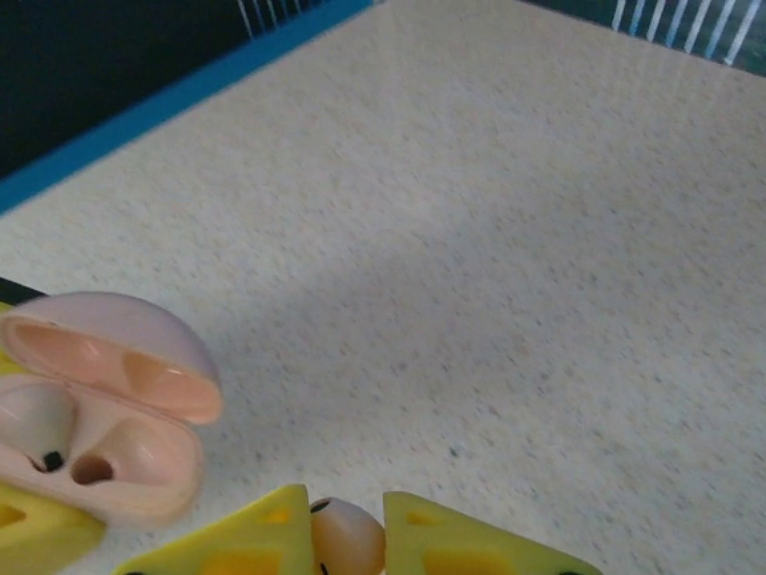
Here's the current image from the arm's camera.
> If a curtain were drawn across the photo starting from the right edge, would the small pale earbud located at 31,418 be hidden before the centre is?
No.
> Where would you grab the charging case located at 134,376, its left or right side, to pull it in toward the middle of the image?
Right.
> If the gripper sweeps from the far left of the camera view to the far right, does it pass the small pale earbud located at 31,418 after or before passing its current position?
Before.
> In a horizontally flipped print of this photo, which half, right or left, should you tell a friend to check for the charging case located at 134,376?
Right.
